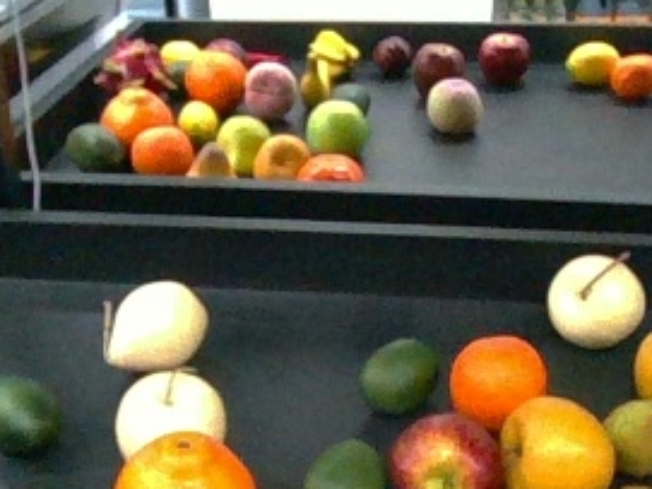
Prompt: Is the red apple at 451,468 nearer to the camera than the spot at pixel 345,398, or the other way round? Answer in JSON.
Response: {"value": "red apple at 451,468"}

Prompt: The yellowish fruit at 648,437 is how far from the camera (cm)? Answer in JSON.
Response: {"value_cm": 73.7}

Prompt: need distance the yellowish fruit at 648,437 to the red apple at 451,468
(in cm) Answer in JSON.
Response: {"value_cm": 16.8}

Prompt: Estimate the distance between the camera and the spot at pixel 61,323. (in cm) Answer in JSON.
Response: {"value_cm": 98.3}

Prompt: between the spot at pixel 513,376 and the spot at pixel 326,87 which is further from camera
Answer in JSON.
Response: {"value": "spot at pixel 326,87"}

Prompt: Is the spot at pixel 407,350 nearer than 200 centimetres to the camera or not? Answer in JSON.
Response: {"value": true}

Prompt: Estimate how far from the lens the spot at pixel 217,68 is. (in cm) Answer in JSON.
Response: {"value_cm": 177.9}

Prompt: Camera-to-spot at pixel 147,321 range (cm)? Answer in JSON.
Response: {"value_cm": 88.6}

